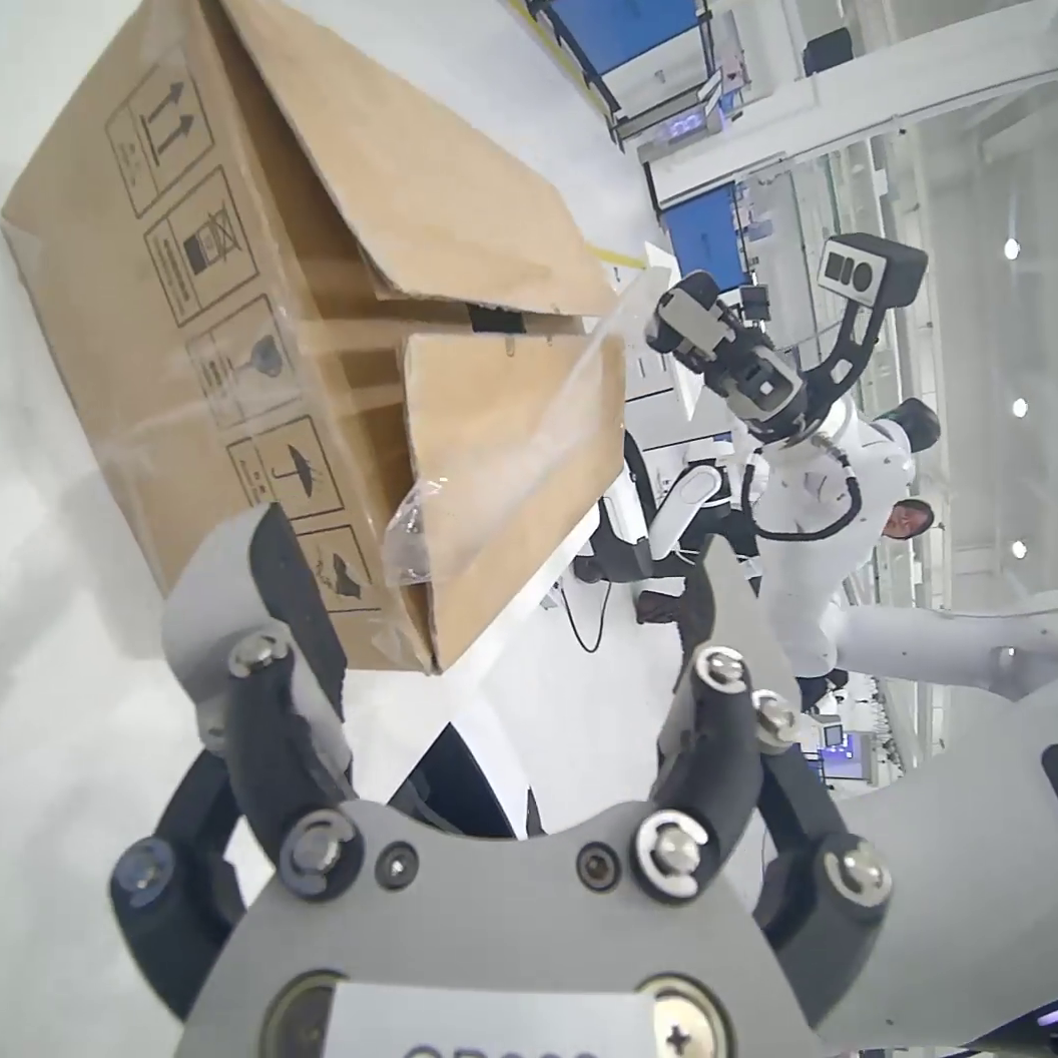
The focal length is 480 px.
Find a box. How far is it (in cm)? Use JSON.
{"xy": [303, 292], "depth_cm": 14.3}
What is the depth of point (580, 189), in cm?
313.5
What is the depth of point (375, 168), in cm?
14.9
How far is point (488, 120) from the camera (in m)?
2.08
